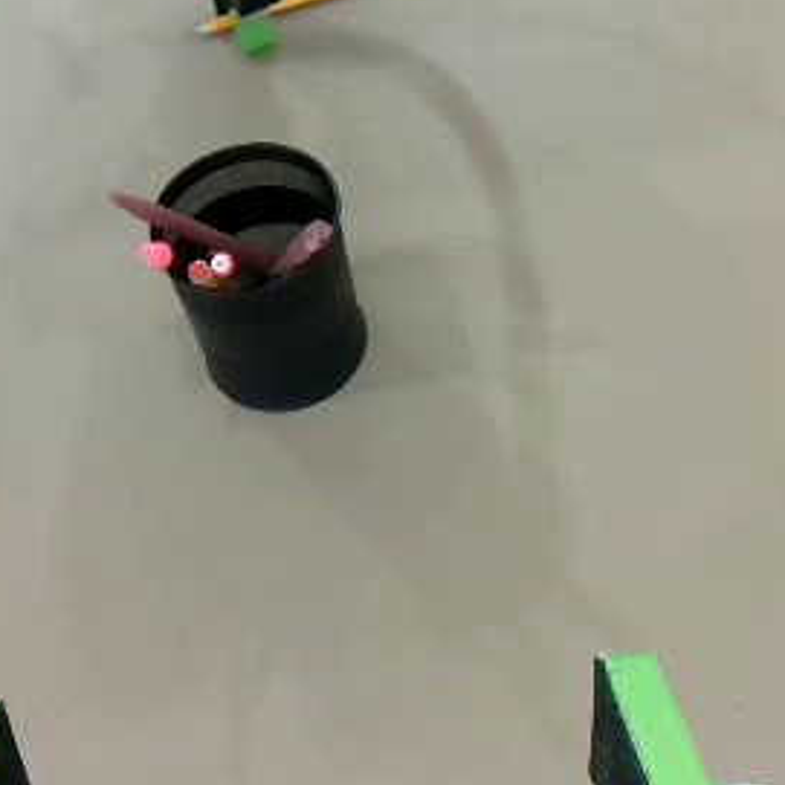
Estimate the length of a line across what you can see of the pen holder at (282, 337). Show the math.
Physical size ≈ 12.6 cm
Edges: (236, 146), (292, 409)
Size in pixels = sqrt((292 - 236)^2 + (409 - 146)^2) = 269 px
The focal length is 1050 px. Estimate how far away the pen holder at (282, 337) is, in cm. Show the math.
Distance from the camera = focal length * physical size / size in pixels = 1050 * 12.6 / 269 = 49.2 cm
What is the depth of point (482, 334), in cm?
50.7
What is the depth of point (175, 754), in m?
0.435
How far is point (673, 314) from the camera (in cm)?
49.4
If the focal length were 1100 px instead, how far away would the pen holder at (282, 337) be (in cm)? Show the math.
Distance from the camera = focal length * physical size / size in pixels = 1100 * 12.6 / 269 = 51.5 cm
